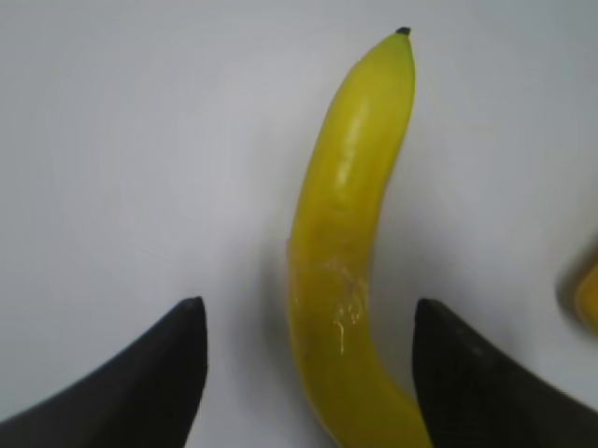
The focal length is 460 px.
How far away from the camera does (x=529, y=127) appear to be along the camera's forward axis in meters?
0.218

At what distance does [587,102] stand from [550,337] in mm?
113

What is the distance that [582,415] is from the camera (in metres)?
0.069

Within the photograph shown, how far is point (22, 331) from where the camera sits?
21.2cm

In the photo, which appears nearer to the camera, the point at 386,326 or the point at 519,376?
the point at 519,376

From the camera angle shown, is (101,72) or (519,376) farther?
(101,72)

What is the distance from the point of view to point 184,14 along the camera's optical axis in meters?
0.211

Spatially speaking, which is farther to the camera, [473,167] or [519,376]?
[473,167]

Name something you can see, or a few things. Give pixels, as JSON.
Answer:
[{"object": "banana", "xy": [348, 234]}]

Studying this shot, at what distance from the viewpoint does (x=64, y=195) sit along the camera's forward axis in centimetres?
21.0

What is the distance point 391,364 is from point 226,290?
8.5 centimetres

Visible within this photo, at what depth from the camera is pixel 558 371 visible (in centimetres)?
22.1

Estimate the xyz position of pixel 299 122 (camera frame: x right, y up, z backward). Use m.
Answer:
(0.000, 0.040, -0.212)

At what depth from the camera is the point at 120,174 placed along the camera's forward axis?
210 millimetres

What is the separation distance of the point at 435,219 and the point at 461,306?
0.042m

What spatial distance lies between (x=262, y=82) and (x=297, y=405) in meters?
0.151

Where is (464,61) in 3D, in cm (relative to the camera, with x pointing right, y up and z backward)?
(7.7, 6.8, -21.4)

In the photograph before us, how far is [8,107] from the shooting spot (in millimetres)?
209
